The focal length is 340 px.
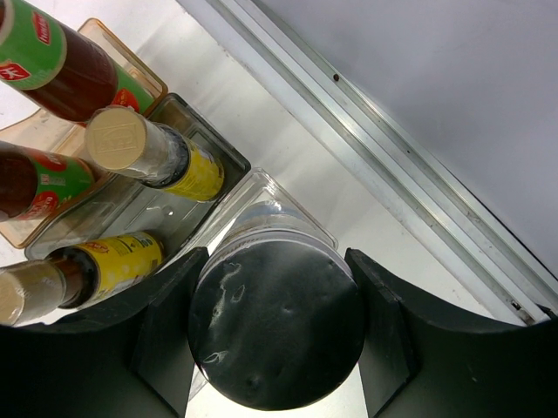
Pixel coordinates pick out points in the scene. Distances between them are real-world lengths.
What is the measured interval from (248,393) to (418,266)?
0.770ft

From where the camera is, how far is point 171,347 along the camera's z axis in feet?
0.328

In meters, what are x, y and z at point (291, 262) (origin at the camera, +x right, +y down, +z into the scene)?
(0.005, 0.016, 0.101)

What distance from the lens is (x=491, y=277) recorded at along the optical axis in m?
0.310

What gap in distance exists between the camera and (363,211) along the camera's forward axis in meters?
0.295

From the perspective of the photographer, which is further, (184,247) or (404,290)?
(184,247)

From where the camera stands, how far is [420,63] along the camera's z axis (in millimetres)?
240

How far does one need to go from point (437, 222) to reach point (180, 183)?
233 millimetres

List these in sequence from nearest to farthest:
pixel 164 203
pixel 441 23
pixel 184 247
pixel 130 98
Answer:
1. pixel 441 23
2. pixel 130 98
3. pixel 184 247
4. pixel 164 203

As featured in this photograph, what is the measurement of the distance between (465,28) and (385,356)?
185 mm

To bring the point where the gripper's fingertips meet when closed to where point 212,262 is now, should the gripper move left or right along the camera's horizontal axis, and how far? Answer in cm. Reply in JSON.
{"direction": "left", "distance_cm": 2.0}

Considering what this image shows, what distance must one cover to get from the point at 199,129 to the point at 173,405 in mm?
180

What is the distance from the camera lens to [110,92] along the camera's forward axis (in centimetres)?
21.4

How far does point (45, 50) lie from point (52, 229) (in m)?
0.138

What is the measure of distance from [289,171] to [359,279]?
188 millimetres

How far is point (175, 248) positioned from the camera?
11.57 inches

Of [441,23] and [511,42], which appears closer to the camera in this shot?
[511,42]

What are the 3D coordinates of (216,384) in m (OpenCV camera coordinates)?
(-0.017, 0.051, 0.098)

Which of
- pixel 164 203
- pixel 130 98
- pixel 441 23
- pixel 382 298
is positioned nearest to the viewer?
pixel 382 298

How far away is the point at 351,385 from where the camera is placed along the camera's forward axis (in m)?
0.294

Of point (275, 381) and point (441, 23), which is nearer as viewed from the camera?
point (275, 381)

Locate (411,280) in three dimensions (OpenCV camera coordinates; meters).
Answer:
(0.116, 0.063, 0.293)

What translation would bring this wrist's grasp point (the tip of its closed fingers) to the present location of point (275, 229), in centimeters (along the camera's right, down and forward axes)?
(0.0, -1.4, -3.5)

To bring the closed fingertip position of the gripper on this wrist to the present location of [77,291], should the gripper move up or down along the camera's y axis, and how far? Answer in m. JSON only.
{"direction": "down", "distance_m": 0.024}

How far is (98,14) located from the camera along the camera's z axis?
1.012 ft

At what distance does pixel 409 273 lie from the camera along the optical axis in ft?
0.960

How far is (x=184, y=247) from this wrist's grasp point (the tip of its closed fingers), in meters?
0.145
